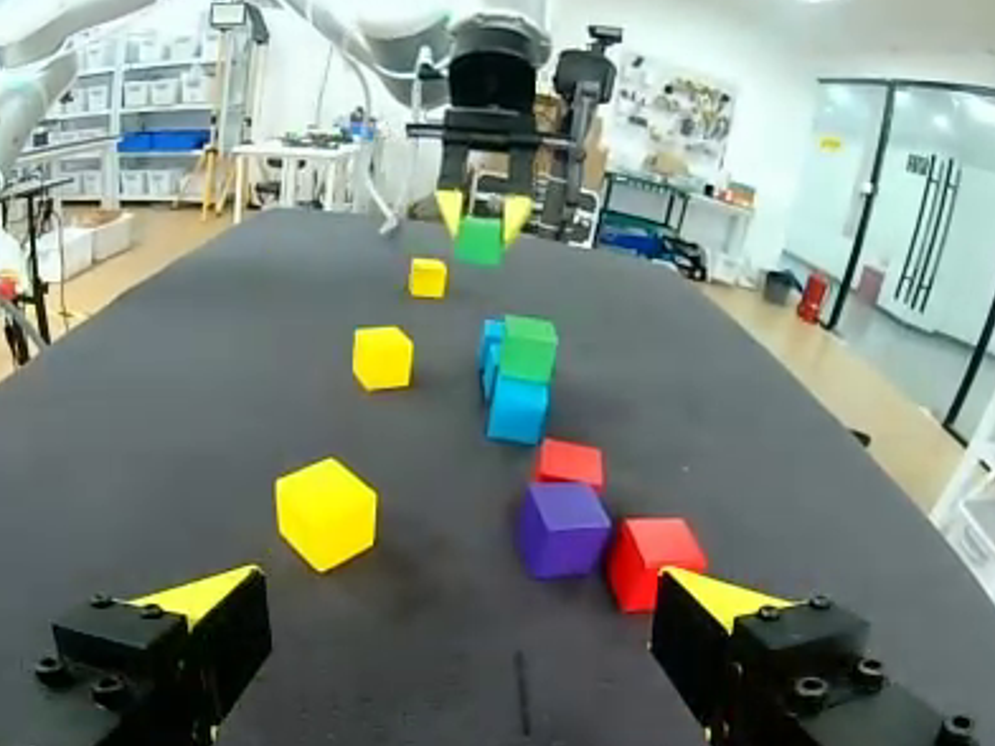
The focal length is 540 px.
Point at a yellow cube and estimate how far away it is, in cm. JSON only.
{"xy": [326, 506], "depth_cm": 19.7}
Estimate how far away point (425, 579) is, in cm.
21.2
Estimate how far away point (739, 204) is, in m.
4.39
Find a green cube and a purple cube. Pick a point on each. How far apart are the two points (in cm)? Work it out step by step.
Green cube: pixel (529, 348), depth ~ 30.8 cm
Purple cube: pixel (562, 513), depth ~ 21.7 cm
Difference in the image plane ~ 7.5 cm
Depth difference = 30.8 - 21.7 = 9.1 cm
Straight-line distance = sqrt(difference in the image plane**2 + depth difference**2) = sqrt(7.5**2 + 9.1**2) = 11.8 cm
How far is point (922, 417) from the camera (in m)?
2.70
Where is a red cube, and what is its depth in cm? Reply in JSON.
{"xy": [648, 546], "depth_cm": 20.6}
